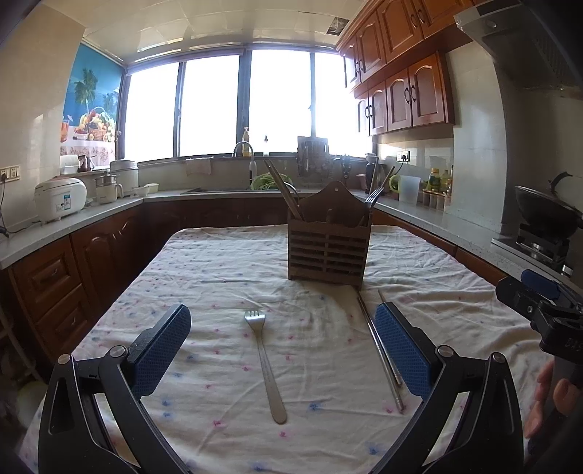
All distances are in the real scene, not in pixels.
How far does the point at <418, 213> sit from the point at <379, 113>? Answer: 3.3 feet
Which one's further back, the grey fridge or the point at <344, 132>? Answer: grey fridge not visible
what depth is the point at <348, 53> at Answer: 4.8 feet
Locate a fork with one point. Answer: <374, 199>
